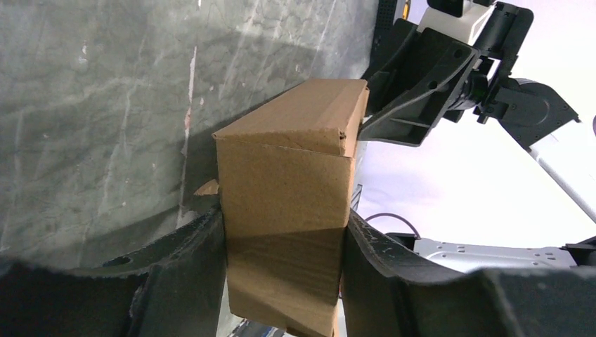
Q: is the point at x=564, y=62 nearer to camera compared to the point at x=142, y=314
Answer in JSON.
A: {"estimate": false}
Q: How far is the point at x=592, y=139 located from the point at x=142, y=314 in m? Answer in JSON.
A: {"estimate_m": 0.432}
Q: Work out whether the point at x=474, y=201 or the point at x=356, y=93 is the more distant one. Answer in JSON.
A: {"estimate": "point at x=474, y=201"}
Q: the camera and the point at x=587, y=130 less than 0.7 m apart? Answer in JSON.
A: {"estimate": true}
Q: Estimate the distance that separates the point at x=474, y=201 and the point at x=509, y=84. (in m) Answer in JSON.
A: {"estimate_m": 0.439}
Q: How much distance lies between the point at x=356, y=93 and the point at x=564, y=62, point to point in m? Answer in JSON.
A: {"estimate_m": 0.658}
